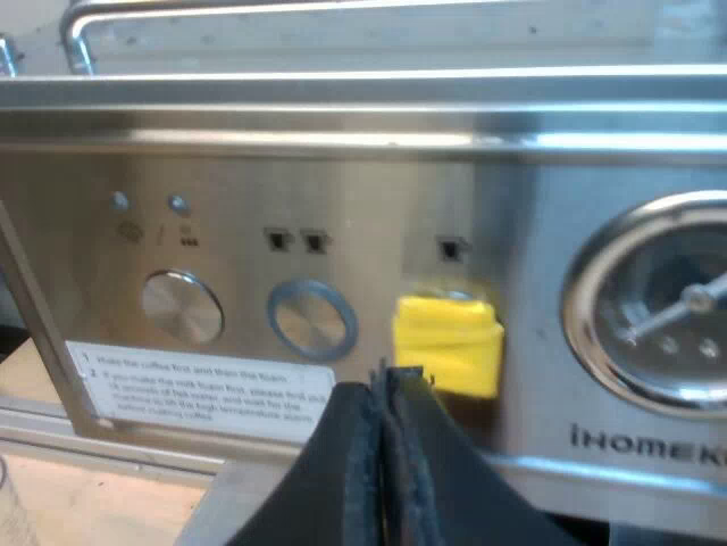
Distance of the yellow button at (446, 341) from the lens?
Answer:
Approx. 13.4 centimetres
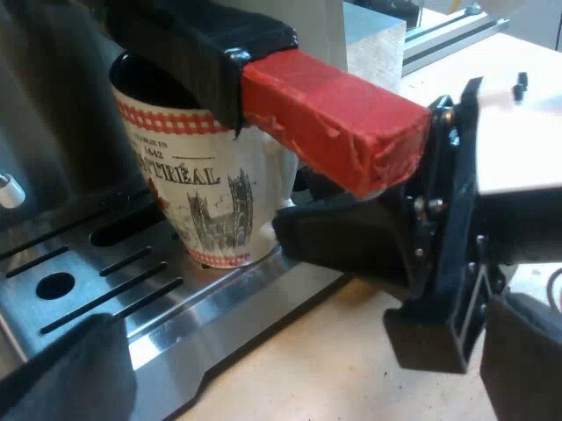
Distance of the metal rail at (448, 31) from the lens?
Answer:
Approx. 56.3 centimetres
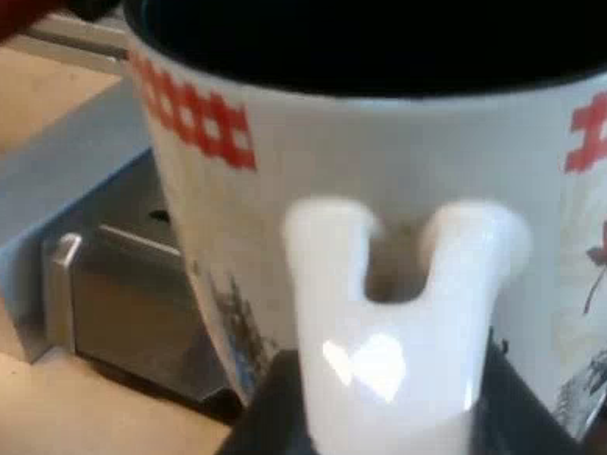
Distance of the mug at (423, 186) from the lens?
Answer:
Approx. 11.0 centimetres
